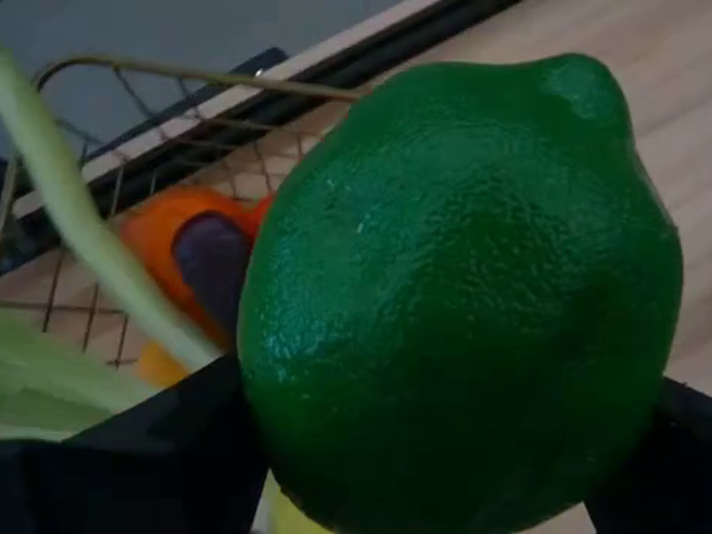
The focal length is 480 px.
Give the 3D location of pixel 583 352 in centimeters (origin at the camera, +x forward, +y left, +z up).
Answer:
(6.2, -3.0, -1.1)

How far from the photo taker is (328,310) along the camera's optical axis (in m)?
0.065

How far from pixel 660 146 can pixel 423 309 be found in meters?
0.354

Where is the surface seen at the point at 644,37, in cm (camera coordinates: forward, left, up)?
(34.1, -21.1, 16.8)

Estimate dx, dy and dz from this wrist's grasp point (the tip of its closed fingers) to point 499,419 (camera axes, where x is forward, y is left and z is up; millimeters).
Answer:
(-45, -5, 0)

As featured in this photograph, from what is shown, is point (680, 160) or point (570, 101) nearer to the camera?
point (570, 101)

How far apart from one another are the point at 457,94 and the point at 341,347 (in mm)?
38

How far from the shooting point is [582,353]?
2.44 inches

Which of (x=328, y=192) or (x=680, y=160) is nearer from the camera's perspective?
(x=328, y=192)

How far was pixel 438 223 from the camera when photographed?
0.060m

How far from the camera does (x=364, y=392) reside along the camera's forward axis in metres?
0.064

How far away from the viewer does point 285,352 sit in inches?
2.69

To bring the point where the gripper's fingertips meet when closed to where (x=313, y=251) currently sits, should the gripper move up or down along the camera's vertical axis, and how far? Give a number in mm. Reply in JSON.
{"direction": "up", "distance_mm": 22}

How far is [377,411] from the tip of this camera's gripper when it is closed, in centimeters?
4.5

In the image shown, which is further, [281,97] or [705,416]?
[281,97]

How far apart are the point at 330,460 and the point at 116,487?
31 millimetres

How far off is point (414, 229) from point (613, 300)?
2.8 cm

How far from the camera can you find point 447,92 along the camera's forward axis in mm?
67

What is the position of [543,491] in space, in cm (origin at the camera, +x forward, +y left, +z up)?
(7.1, -2.8, -3.4)

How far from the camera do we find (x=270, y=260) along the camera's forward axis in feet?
0.235

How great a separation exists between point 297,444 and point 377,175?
4.0cm

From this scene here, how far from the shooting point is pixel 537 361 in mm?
62

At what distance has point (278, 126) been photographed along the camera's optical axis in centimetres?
33.1

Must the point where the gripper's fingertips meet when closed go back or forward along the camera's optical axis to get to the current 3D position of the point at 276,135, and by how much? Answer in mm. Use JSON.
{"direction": "forward", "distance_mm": 222}

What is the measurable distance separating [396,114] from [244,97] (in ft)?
0.903
